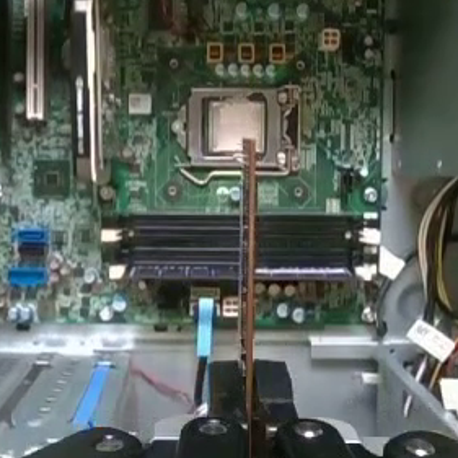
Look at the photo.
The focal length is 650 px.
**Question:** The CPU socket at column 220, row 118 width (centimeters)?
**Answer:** 4.7

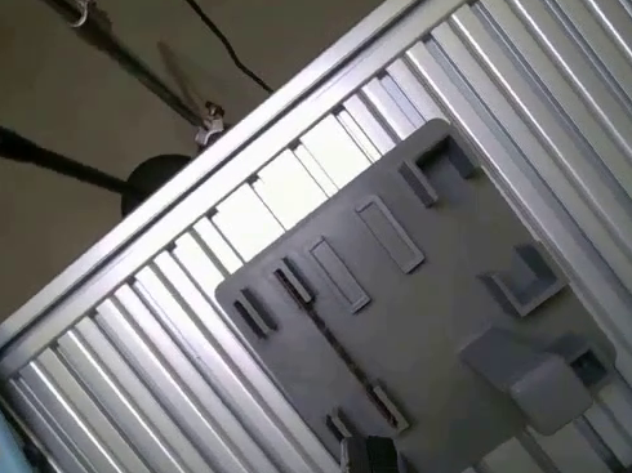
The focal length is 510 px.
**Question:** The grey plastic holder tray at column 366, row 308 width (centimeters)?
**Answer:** 20.1

